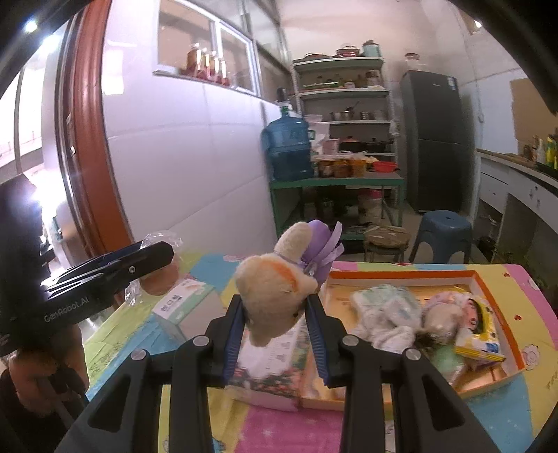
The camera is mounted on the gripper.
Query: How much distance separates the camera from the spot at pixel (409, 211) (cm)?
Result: 196.8
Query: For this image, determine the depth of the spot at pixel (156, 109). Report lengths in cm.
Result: 47.0
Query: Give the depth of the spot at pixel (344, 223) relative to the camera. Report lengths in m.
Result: 1.763
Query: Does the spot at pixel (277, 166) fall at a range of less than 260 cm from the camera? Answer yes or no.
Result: Yes
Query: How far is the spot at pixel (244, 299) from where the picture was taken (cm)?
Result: 10.7
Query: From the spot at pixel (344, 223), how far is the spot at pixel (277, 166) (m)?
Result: 0.805
